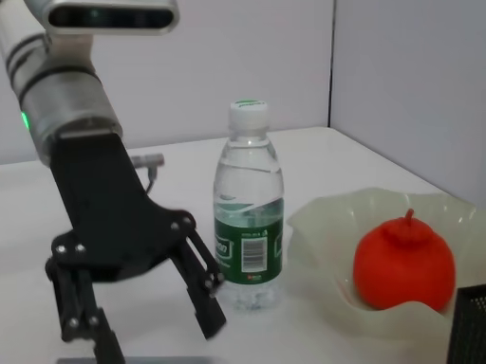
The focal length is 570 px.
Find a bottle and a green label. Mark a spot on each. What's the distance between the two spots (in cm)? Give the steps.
Bottle: at (249, 184), depth ≈ 45.9 cm
Green label: at (249, 252), depth ≈ 46.7 cm
Gap in the image plane ≈ 5.6 cm
Depth gap = 46.7 - 45.9 = 0.8 cm
Total distance = √(gap in the image plane² + depth gap²) = √(5.6² + 0.8²) = 5.7 cm
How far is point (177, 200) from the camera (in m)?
0.704
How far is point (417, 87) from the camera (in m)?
0.756
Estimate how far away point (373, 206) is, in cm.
58.5
